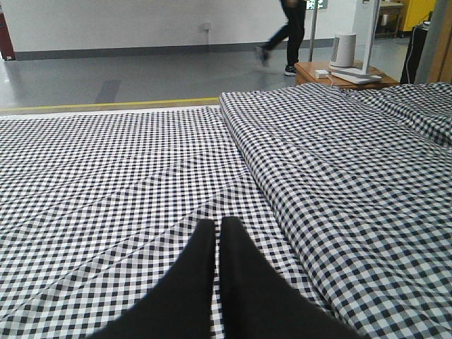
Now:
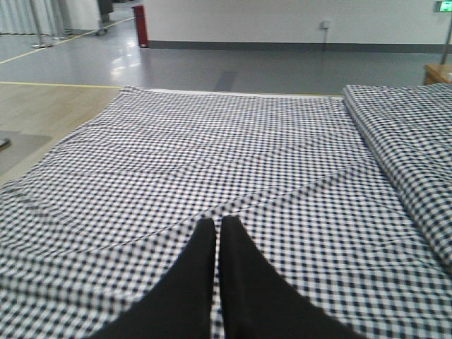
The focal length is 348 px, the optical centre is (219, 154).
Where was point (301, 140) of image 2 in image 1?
[176, 162]
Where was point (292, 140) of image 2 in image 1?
[166, 164]
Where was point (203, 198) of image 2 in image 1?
[51, 265]
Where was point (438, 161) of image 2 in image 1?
[309, 172]
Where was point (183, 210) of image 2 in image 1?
[21, 289]
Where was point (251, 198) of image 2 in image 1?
[115, 251]
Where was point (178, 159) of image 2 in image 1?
[23, 211]
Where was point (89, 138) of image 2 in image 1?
out of view
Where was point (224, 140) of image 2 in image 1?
[87, 174]
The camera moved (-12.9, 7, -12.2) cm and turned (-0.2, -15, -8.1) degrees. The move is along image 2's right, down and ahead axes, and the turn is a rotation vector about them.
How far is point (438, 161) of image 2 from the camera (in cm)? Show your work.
Match in image 1: (309, 172)
Lens distortion: small
With the camera's turn undone = (309, 172) rotated by (0.2, 15, 8.1) degrees = (412, 194)
Shift in y = 194 − 161 = 33 px
Pixels from centre = 194 − 154 = 40 px
Depth = (focal length × move down − pixels from centre × move ahead) / shift = (348 × 7 − 40 × (-12.2)) / 33 = (2436 − (-488)) / 33 = 2924 / 33 = 88.6 cm
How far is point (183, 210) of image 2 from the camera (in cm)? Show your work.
Match in image 1: (21, 289)
Lens distortion: small
With the camera's turn undone = (21, 289) rotated by (0.2, 15, 8.1) degrees = (114, 253)
Shift in x = 114 − 183 = -69 px
Pixels from centre = 114 − 219 = -105 px
Depth = (focal length × move right − pixels from centre × move ahead) / shift = (348 × (-12.9) − (-105) × (-12.2)) / (-69) = (-4489.2 − 1281) / (-69) = -5770.2 / (-69) = 83.6 cm
